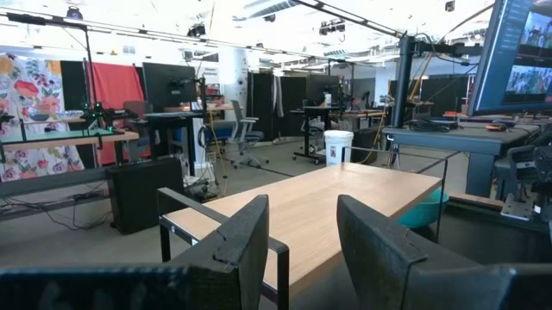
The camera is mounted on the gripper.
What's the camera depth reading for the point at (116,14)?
14.6 ft
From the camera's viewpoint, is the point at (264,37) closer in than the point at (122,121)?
No
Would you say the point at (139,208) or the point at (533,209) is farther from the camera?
The point at (139,208)
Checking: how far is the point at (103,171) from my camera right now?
8.1 ft
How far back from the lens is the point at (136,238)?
7.5 ft
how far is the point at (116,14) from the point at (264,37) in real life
8.0 ft
